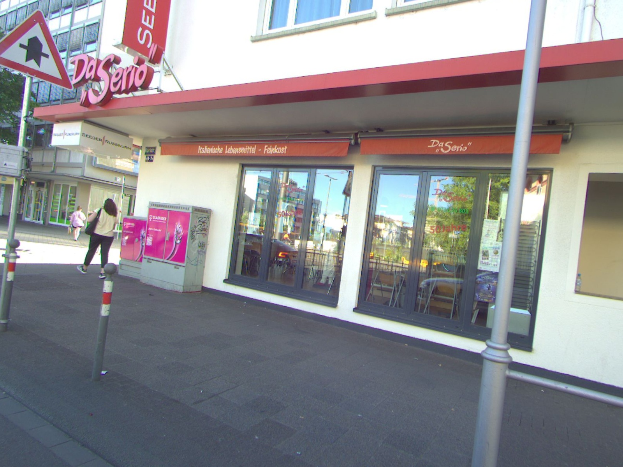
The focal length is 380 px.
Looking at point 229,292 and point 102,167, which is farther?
point 102,167

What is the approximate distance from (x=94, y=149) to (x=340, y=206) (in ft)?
33.8

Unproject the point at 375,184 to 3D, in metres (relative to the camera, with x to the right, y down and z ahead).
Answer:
(1.08, -0.80, 6.41)

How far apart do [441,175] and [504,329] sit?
7.71ft

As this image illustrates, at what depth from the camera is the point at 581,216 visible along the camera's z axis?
475cm

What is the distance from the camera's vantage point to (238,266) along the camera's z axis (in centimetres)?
822

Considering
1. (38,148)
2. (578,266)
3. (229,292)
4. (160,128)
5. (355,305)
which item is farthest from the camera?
(38,148)

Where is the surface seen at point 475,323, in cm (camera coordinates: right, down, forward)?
(258, 136, 585)

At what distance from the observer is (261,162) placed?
7.74 m

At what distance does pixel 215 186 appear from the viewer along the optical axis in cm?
842

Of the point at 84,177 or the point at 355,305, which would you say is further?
the point at 84,177

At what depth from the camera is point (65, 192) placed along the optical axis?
2814cm

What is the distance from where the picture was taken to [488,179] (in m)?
5.45

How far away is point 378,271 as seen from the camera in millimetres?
7030

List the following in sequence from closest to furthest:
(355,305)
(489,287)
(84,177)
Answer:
(489,287), (355,305), (84,177)

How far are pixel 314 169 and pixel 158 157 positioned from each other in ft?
14.6

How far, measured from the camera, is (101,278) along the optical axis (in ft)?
28.5

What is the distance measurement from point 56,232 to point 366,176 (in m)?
22.7

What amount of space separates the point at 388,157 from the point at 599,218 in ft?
12.4

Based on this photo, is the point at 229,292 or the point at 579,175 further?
the point at 229,292

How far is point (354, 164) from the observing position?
260 inches

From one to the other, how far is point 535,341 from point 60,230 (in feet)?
88.9

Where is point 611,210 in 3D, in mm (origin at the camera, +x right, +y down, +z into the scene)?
(5044, -373, 6170)
